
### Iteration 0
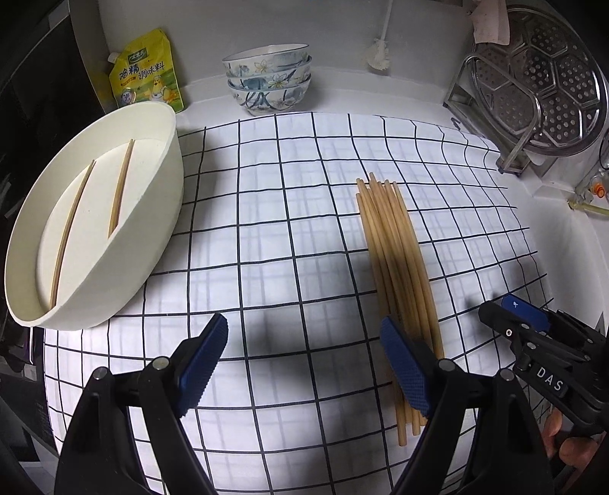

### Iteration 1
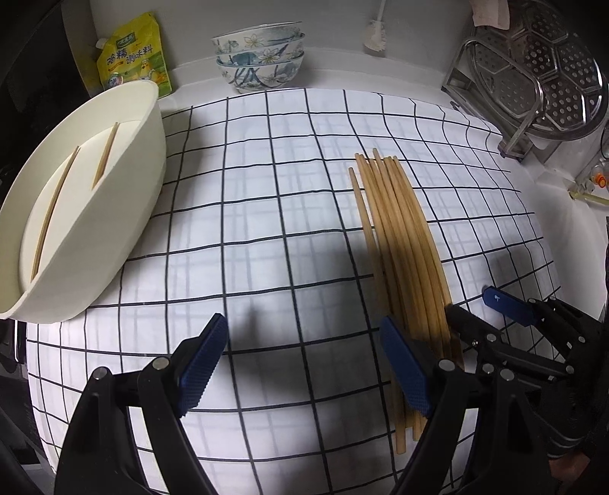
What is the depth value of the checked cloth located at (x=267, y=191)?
About 191 millimeters
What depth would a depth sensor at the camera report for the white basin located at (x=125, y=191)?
About 117 millimeters
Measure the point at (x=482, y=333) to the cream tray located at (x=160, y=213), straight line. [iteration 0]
About 312 millimeters
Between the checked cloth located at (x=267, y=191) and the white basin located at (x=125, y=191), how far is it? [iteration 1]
About 115 millimeters
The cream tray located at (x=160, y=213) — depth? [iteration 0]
About 157 millimeters
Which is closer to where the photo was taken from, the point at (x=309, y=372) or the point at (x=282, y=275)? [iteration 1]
The point at (x=309, y=372)
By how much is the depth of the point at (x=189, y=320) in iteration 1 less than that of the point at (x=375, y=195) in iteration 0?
86 millimeters
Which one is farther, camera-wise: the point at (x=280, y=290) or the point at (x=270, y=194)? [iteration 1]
The point at (x=270, y=194)
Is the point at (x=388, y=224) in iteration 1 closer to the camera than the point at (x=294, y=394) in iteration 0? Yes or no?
No
